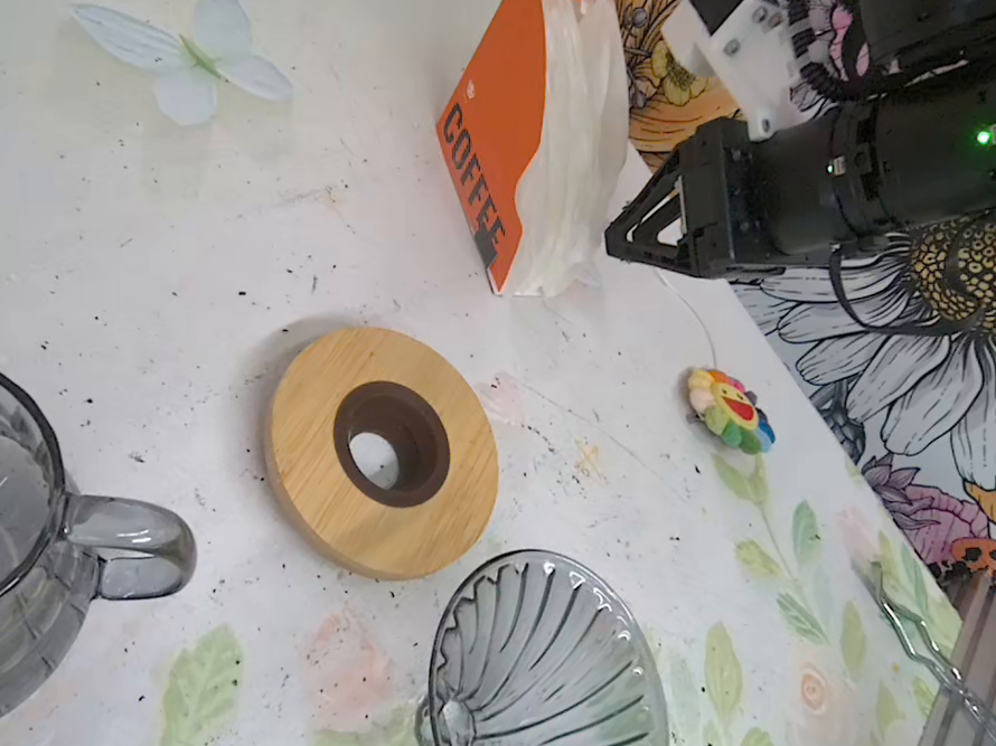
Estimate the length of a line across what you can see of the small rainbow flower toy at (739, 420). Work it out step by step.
Real size ≈ 7.2 cm
Edge pixels: (691, 371), (768, 449)
Apparent size = √((768 − 691)² + (449 − 371)²) = 110 px
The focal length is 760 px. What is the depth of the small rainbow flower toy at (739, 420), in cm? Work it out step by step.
Distance = focal length × real size ÷ apparent size = 760 × 7.2 ÷ 110 = 49.7 cm
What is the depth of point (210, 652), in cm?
31.1
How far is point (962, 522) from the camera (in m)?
0.65
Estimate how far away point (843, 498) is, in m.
0.59
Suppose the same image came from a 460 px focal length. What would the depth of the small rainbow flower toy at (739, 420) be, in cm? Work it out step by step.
Distance = focal length × real size ÷ apparent size = 460 × 7.2 ÷ 110 = 30.1 cm
